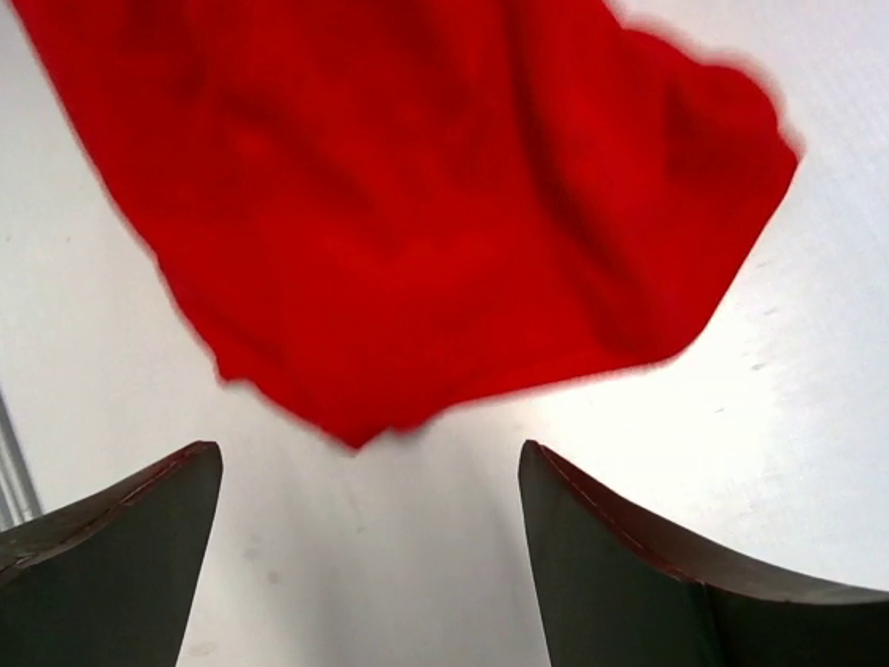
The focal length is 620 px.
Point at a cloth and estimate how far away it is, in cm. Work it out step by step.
Pixel: (410, 207)
Edge pixels: (130, 223), (765, 223)
Span in the image = 765 - 130 = 635 px
Real span ≈ 28.0 cm
Distance = focal length * real span / span in the image = 620 * 28.0 / 635 = 27.3 cm
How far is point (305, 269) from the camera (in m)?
0.278
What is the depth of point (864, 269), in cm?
24.1
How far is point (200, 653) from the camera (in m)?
0.297
